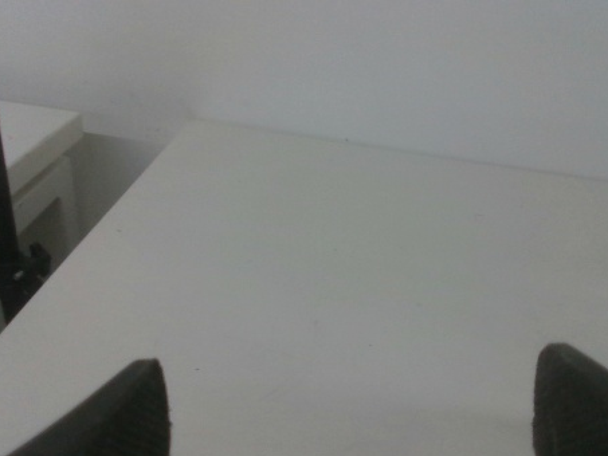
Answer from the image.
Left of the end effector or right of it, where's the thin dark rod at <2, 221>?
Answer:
Left, as far as I can tell.
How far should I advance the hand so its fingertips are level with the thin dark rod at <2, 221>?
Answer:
I'd say 34.3 centimetres.
